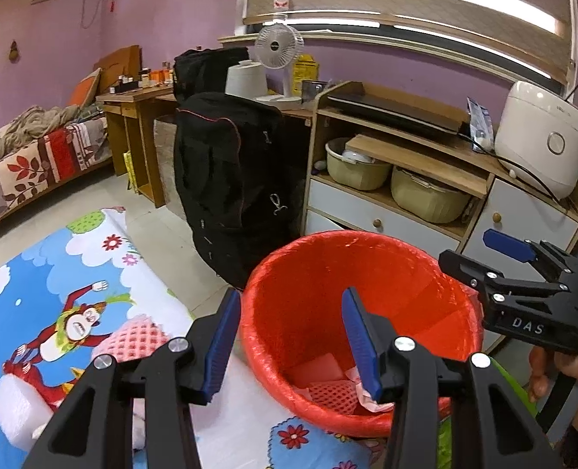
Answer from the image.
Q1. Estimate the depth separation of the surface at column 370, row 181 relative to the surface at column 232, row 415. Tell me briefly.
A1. Roughly 514 mm.

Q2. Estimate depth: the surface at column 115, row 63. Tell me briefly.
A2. 1689 mm or so.

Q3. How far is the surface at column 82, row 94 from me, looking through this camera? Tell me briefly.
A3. 1922 mm.

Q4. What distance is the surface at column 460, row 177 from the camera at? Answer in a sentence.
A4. I'd say 498 mm.

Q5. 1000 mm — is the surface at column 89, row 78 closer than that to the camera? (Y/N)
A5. N.

